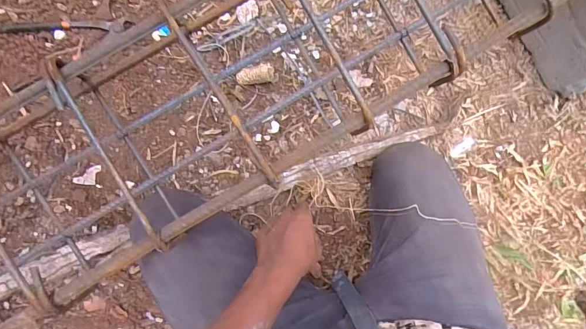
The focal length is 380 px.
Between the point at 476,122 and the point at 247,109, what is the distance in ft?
1.45

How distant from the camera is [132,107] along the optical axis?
68.0cm

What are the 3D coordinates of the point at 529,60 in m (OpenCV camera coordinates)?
(0.460, -0.202, 0.736)

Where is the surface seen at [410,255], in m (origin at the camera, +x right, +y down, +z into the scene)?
(0.157, 0.122, 0.506)

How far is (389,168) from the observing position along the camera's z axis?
2.072ft

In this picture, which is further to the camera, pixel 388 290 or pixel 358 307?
pixel 388 290

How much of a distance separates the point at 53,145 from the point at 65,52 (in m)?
0.17

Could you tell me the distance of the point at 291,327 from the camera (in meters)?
0.45

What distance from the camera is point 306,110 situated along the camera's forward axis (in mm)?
709

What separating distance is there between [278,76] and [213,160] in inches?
7.76

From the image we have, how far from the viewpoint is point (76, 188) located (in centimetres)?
66.6

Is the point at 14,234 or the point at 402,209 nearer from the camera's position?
the point at 402,209

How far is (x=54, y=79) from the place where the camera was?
15.95 inches

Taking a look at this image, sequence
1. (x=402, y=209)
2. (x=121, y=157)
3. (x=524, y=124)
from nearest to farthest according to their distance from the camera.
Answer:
(x=402, y=209), (x=121, y=157), (x=524, y=124)

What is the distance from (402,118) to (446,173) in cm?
16.0

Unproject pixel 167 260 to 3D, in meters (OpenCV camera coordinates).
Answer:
(-0.167, 0.129, 0.508)

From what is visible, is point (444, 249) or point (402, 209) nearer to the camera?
point (444, 249)

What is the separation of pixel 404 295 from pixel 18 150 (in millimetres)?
685

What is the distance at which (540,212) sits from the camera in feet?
2.40

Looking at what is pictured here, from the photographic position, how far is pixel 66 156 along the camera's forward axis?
2.224 feet

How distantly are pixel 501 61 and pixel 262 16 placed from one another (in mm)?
470

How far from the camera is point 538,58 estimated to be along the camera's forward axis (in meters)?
0.72

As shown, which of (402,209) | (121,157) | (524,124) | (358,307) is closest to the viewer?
(358,307)
